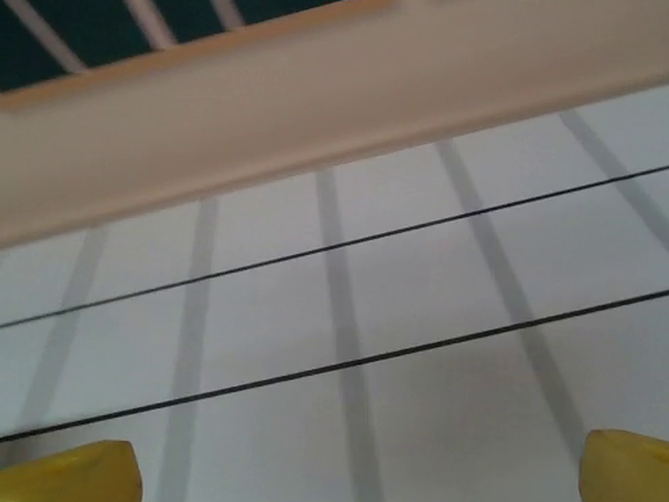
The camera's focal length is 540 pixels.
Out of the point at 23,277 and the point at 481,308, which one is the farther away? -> point at 23,277
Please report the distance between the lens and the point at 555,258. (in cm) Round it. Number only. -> 32
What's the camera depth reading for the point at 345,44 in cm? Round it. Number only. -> 42
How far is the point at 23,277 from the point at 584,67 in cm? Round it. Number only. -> 49
